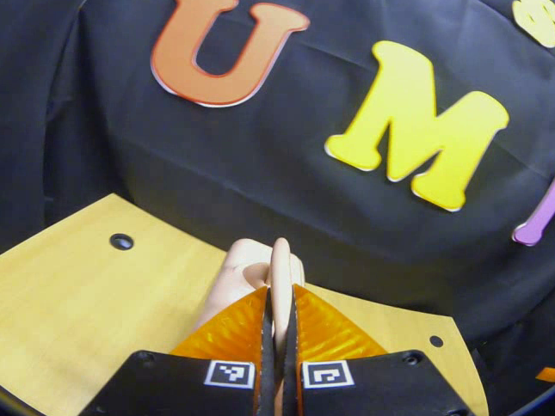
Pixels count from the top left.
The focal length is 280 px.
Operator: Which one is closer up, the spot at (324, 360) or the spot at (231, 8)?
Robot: The spot at (324, 360).
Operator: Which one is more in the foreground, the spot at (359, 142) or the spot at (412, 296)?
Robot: The spot at (359, 142).
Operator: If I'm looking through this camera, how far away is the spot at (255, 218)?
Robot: About 22.5 inches.
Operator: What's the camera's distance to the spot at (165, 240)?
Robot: About 22.1 inches.
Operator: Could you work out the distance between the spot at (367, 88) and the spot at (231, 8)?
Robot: About 13.0 inches.
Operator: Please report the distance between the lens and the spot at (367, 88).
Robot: About 17.1 inches.
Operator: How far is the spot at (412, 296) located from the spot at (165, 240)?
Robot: About 24.4 inches.
